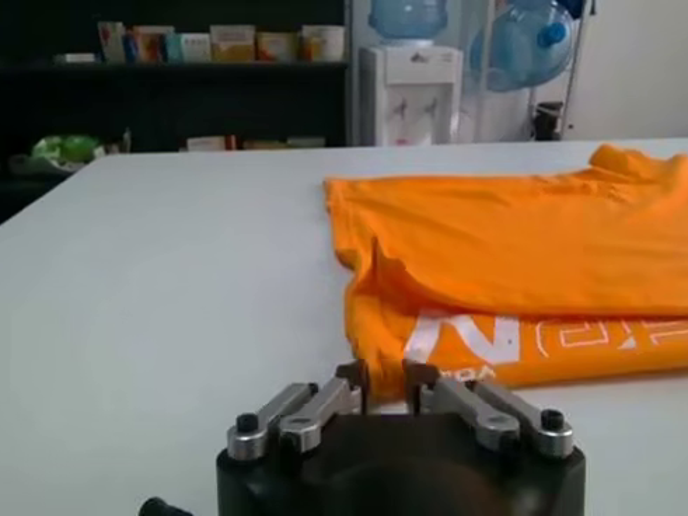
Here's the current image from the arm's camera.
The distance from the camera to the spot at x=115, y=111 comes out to 1.78 m.
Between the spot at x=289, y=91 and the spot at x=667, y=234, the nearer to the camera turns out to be the spot at x=667, y=234.
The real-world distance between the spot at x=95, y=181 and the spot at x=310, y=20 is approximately 1.44 m.
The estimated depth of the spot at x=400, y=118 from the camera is 1.57 m.
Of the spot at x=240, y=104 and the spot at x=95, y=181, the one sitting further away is the spot at x=240, y=104.
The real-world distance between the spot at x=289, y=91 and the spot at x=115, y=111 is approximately 0.66 m.
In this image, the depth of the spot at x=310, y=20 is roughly 1.72 m.
